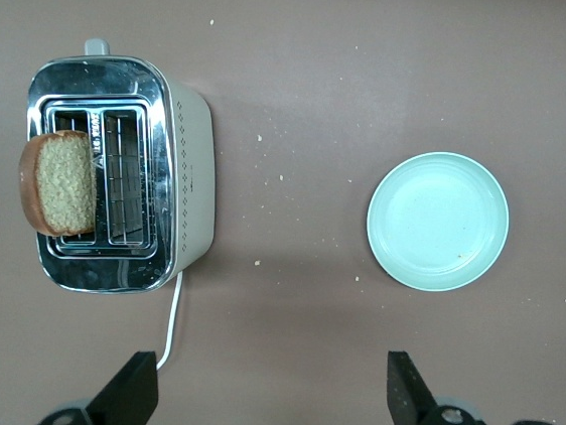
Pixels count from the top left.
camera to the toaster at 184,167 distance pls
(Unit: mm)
433

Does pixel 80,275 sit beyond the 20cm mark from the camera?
yep

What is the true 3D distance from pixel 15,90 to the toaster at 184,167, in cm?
35.7

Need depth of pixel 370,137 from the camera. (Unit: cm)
55.5

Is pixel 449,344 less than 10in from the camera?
nope

